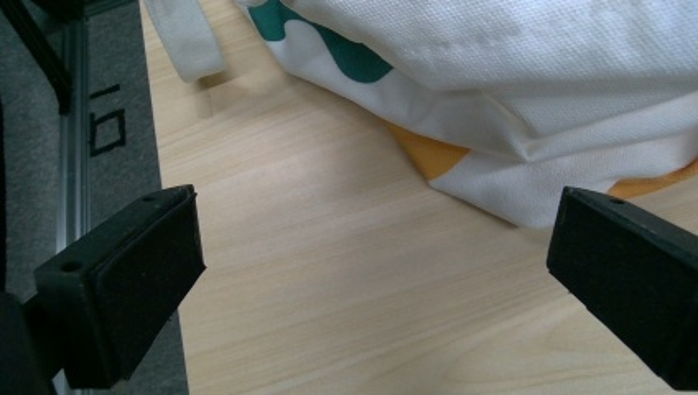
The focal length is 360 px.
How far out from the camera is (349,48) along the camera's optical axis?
0.508ft

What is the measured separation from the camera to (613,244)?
73 millimetres

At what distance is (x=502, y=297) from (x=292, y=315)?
94 millimetres

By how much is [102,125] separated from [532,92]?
118.7 centimetres

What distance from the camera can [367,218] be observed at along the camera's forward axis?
0.173m

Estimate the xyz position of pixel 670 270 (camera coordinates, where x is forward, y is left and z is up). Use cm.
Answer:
(6.2, -5.7, -1.3)

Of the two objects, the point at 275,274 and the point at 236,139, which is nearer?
the point at 275,274

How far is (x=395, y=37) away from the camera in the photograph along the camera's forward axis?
10.2cm

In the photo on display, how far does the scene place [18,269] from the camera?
0.892 meters

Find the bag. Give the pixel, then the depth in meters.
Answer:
(511, 91), 0.105 meters

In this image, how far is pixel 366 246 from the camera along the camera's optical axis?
0.553ft

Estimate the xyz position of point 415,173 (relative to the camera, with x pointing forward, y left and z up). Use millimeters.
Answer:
(175, -34, 11)

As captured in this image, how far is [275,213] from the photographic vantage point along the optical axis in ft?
0.591

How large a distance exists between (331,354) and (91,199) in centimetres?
103.3

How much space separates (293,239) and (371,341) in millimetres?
59

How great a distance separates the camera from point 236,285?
172mm

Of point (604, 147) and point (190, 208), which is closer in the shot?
point (190, 208)

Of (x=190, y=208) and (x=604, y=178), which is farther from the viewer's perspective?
(x=604, y=178)
